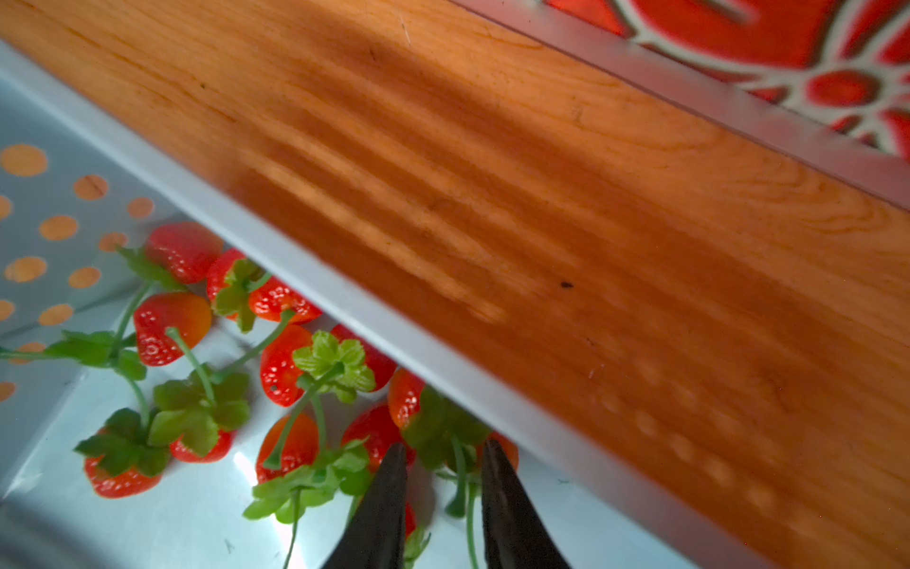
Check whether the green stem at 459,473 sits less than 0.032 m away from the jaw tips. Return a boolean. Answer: true
